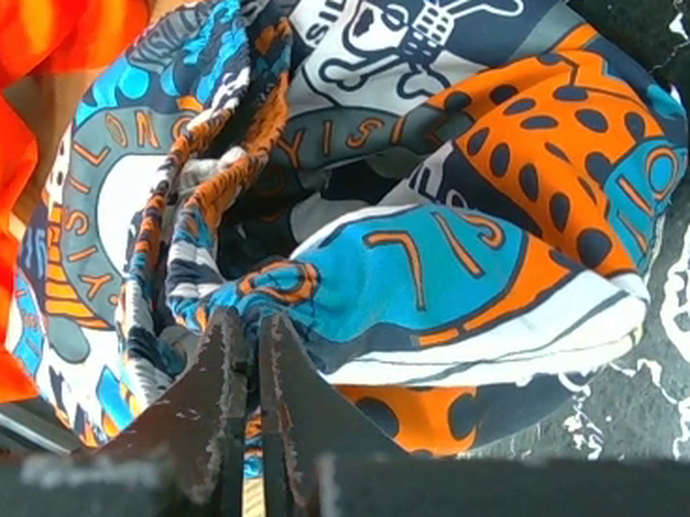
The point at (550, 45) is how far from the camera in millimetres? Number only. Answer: 322
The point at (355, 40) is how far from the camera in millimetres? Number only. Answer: 344
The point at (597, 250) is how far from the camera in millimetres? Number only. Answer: 244
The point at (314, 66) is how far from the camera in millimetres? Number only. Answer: 346
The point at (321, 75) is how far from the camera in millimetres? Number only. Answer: 343
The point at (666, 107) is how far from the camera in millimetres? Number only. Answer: 309
